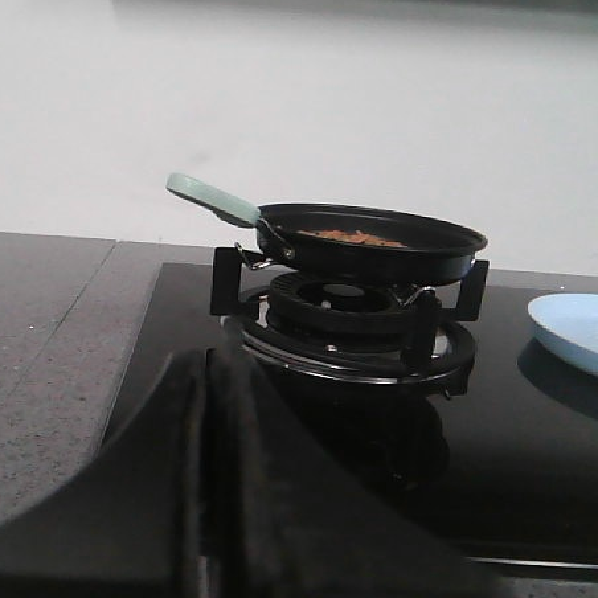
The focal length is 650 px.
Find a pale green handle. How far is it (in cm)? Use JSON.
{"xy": [213, 200], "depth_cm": 38.0}
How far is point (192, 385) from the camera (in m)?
0.110
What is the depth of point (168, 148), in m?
0.726
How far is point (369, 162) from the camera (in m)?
0.730
